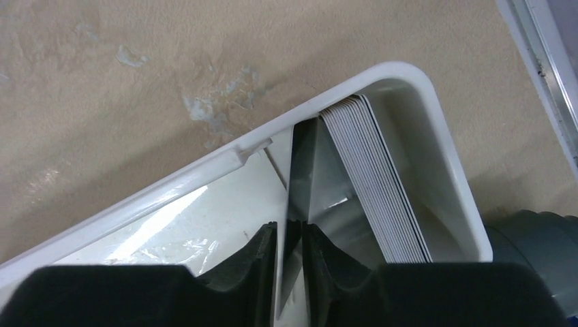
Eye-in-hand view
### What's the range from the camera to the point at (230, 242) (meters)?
0.172 meters

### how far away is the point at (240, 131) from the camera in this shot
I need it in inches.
6.3 inches

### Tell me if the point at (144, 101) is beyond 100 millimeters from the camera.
Yes

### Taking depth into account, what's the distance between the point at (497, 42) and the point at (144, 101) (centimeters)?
18.8 centimeters

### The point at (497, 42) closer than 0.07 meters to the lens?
No

